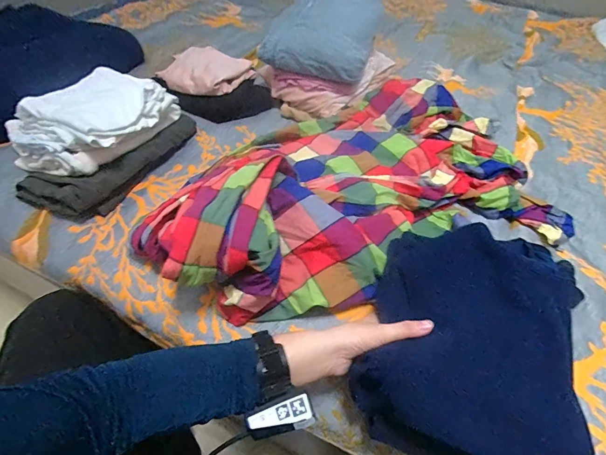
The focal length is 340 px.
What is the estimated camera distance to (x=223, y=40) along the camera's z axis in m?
1.106

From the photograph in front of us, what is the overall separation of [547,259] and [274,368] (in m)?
0.413

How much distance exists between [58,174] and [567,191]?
1.071 m

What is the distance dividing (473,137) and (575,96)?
0.565 metres

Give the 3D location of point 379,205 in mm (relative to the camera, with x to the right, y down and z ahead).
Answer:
(130, -38, 582)

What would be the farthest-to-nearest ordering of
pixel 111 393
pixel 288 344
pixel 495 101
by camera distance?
pixel 495 101 > pixel 288 344 > pixel 111 393

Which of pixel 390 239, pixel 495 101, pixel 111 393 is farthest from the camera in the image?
pixel 495 101

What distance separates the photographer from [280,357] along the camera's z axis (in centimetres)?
37.1

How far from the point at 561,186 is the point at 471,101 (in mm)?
376

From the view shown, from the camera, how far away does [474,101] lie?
3.343ft

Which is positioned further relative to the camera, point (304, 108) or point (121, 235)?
point (304, 108)

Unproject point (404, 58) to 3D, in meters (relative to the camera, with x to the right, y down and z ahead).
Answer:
(0.339, -0.564, 1.140)

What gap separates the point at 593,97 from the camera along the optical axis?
3.469 feet

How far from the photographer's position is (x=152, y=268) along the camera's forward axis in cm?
56.6

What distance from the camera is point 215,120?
83.2 centimetres

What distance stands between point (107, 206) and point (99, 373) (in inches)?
16.21

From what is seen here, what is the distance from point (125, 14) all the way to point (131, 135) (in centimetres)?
74.9

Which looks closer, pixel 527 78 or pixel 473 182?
pixel 473 182

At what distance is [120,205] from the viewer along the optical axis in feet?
2.122

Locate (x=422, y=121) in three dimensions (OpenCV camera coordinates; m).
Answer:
(0.282, -0.250, 0.802)

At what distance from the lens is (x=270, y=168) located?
489 millimetres

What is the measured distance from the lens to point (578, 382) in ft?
1.646

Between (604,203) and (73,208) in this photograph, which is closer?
(73,208)
